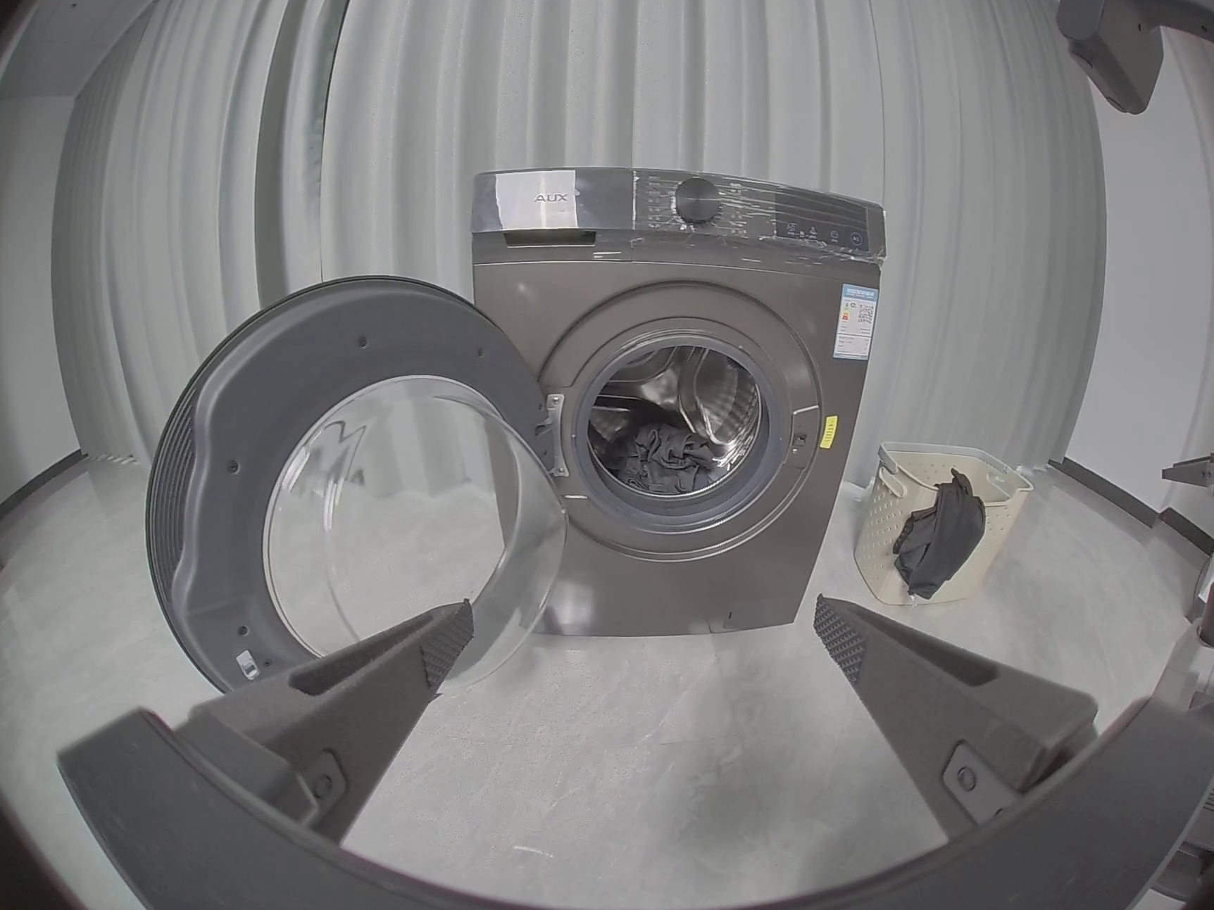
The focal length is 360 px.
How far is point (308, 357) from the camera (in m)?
0.200
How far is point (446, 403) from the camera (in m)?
0.328
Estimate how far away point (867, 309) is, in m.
0.488
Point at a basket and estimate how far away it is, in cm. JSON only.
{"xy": [911, 496], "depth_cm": 68.4}
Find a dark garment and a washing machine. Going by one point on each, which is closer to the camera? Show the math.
Dark garment: at (662, 458), depth: about 73.6 cm
Washing machine: at (690, 323), depth: about 50.0 cm
Comparison: 50.0 < 73.6
Answer: washing machine
